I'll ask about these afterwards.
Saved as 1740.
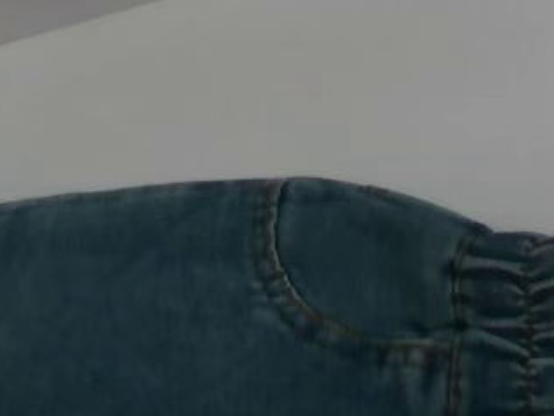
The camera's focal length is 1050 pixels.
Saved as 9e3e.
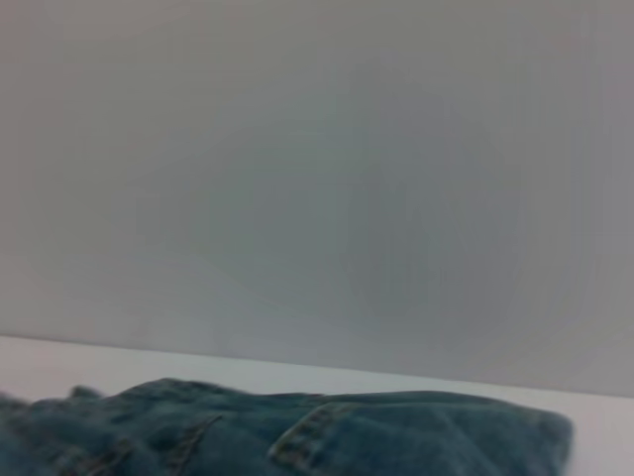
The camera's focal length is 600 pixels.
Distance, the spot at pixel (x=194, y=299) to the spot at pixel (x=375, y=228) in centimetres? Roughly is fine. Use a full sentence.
From the spot at pixel (x=194, y=299) to the spot at pixel (x=375, y=228) it is 15 cm.
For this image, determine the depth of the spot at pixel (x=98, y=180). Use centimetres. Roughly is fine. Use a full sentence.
From the lens, the spot at pixel (x=98, y=180) is about 43 cm away.
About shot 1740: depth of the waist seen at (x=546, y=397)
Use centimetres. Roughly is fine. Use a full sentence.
The z-distance from the camera to the waist seen at (x=546, y=397) is 31 cm.
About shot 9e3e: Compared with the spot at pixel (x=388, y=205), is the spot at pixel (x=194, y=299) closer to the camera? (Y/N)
N.
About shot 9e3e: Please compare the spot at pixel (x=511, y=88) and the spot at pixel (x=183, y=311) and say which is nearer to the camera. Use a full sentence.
Between the spot at pixel (x=511, y=88) and the spot at pixel (x=183, y=311), the one closer to the camera is the spot at pixel (x=511, y=88).
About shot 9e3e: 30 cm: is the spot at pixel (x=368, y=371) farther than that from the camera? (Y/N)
Y.
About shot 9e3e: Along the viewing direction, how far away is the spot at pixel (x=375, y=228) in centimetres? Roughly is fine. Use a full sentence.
The z-distance from the camera to the spot at pixel (x=375, y=228) is 37 cm.
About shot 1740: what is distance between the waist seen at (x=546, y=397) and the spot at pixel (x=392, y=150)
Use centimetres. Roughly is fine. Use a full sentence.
From the waist seen at (x=546, y=397) to the spot at pixel (x=392, y=150) it is 13 cm.
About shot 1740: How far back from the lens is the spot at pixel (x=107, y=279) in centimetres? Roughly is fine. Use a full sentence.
The spot at pixel (x=107, y=279) lies at roughly 42 cm from the camera.
